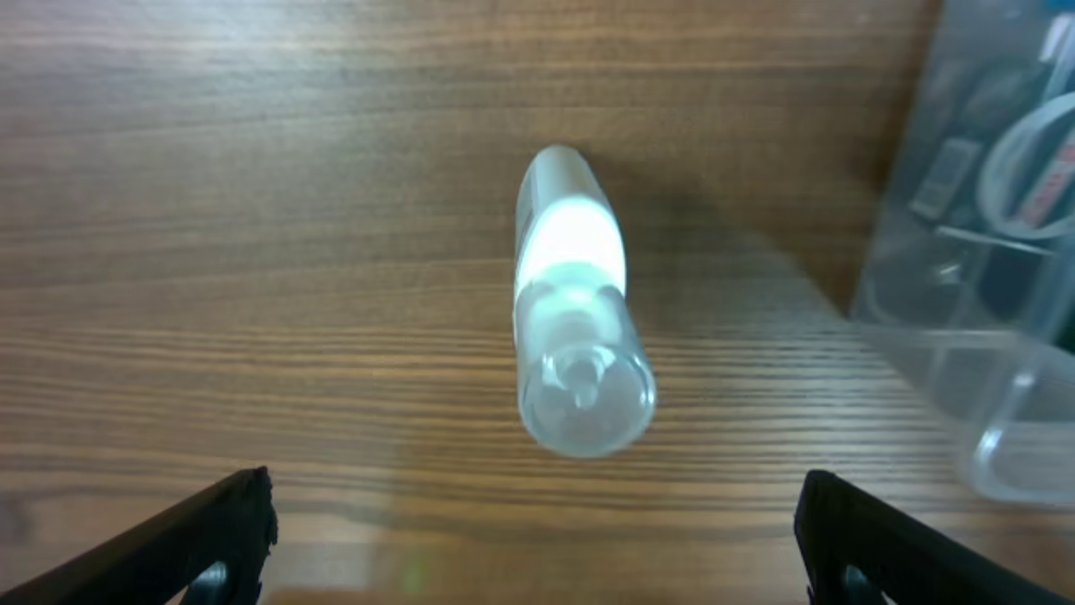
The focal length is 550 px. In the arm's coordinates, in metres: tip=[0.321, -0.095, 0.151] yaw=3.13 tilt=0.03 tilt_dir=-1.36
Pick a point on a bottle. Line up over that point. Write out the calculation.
Bottle: at (588, 385)
Where the gripper would land: (536, 411)
Gap right in the image ≈ 0.011 m
Gap up in the image ≈ 0.006 m
Image right, in the arm's axes = (cos(yaw), sin(yaw)) = (cos(3.13), sin(3.13)) = (-1.000, 0.012)
Image up, in the arm's axes = (-sin(yaw), cos(yaw)) = (-0.012, -1.000)
Move = gap right × image right + gap up × image up = 0.011 × (-1.000, 0.012) + 0.006 × (-0.012, -1.000) = (-0.011, -0.006) m
New position = tip + move = (0.321, -0.095) + (-0.011, -0.006) = (0.310, -0.101) m
Distance to move = √((-0.011)² + (-0.006)²) = 0.013 m
Already lined up (within 0.02 m)? 0.013 < 0.02, so yes
